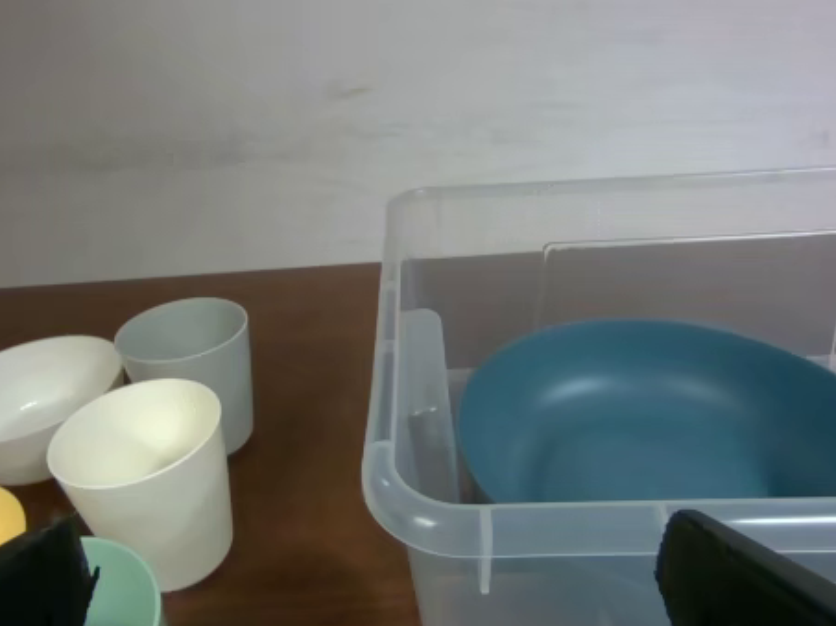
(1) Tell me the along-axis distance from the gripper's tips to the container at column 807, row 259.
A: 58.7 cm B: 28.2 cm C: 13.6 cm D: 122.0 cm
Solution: B
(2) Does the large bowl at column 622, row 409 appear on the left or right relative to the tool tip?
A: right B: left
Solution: A
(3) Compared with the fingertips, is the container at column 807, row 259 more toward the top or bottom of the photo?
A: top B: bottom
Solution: A
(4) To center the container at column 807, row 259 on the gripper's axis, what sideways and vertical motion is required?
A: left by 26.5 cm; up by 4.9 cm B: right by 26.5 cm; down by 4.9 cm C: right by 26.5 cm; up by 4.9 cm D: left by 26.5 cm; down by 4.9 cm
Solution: B
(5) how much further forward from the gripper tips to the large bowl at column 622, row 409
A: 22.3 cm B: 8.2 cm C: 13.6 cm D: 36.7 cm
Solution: A
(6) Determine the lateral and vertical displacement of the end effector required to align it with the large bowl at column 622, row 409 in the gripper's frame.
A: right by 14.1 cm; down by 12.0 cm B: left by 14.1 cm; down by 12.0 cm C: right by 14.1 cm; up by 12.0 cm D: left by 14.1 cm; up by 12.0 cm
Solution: A
